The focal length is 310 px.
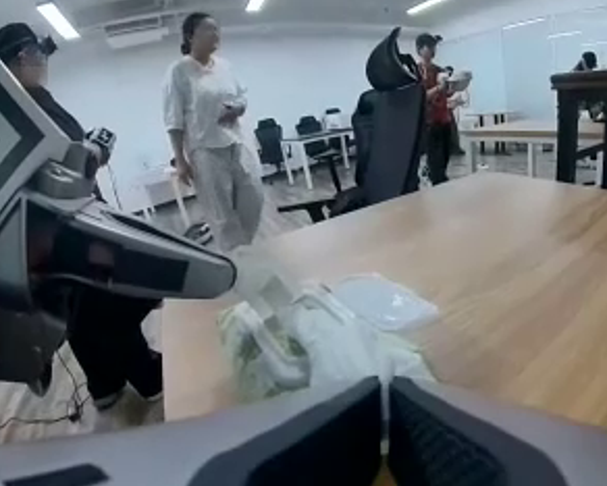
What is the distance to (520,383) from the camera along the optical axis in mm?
184

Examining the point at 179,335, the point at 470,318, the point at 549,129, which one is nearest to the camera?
the point at 470,318

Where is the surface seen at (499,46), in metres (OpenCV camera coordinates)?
(3.166, -3.398, 4.073)

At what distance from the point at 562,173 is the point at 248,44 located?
5.466 meters

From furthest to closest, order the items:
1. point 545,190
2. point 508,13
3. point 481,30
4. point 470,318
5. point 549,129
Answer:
1. point 481,30
2. point 508,13
3. point 549,129
4. point 545,190
5. point 470,318

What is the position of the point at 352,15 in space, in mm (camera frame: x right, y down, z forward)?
(684, -4101, 4877)

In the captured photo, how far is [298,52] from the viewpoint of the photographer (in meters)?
5.049

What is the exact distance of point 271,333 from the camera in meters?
0.209

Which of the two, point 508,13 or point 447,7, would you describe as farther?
point 447,7

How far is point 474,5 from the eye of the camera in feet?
13.478

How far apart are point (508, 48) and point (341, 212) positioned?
533.3 cm

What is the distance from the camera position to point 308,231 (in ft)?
1.995

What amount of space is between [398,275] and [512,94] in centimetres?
568.1

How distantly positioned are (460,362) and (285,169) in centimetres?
554.5

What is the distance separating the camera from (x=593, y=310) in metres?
0.212

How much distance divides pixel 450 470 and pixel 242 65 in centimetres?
582.1

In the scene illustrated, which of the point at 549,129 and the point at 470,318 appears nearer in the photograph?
the point at 470,318

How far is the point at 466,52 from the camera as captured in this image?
458.5 cm

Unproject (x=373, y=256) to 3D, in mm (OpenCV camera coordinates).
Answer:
(98, 20, 442)

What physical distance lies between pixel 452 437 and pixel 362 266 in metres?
0.357

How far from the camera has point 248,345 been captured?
21.4cm

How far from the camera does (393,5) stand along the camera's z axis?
489.8 centimetres

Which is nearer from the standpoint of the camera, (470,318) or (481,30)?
(470,318)
